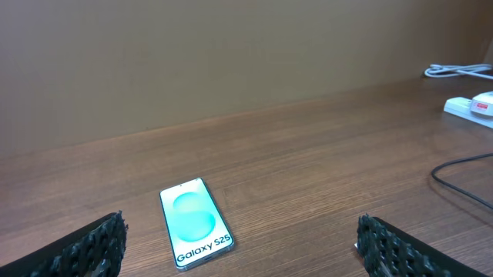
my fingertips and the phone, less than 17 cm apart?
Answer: no
